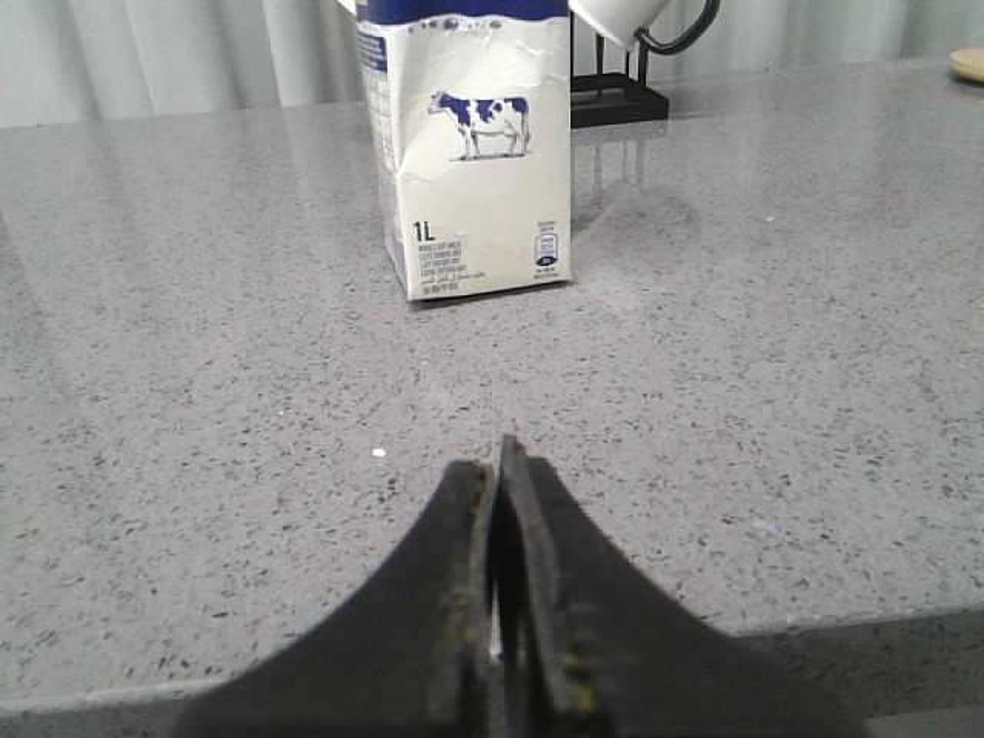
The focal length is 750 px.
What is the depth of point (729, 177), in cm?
45.3
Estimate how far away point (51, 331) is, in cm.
32.8
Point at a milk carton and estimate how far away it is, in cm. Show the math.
Position in the image: (466, 76)
Opposite edges: (377, 149), (568, 149)
Apparent size = 568 − 377 = 191 px
True size ≈ 7.7 cm
Distance = focal length × true size / apparent size = 750 × 7.7 / 191 = 30.2 cm
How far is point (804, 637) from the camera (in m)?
0.171
